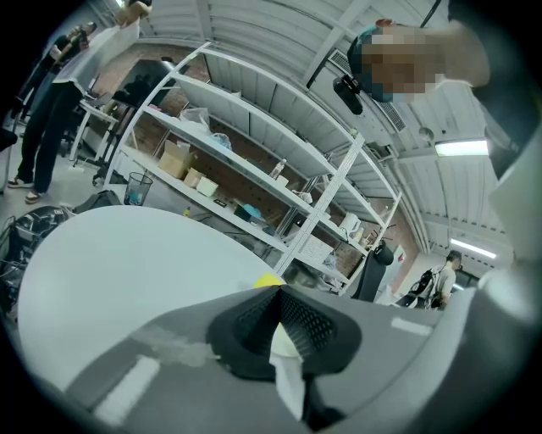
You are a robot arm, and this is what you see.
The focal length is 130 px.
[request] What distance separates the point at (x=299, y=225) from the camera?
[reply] 1.52 m.
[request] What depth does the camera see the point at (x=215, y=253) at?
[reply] 0.32 m.
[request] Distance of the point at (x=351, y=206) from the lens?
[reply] 1.53 m.
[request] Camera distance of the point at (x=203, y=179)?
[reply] 0.94 m.
